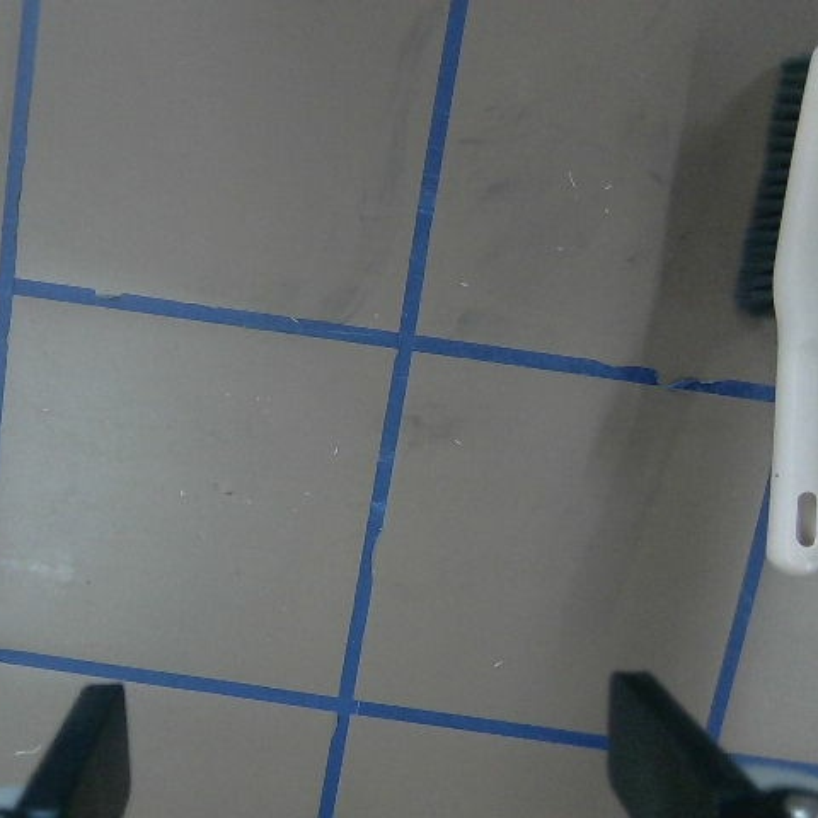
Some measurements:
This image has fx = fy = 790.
Euclidean distance to the handle @ [798, 484] from fingertips: 13.4 inches
